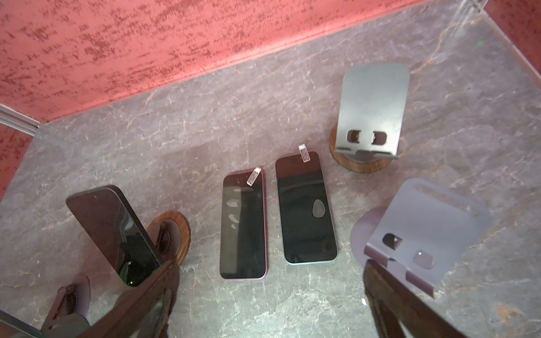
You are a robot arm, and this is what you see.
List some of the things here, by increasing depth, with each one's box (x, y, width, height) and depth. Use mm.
- black smartphone: [66, 185, 97, 102], 226 mm
- gray metal phone stand: [329, 63, 81, 110], 231 mm
- black smartphone: [276, 152, 62, 112], 256 mm
- black smartphone: [220, 169, 47, 111], 273 mm

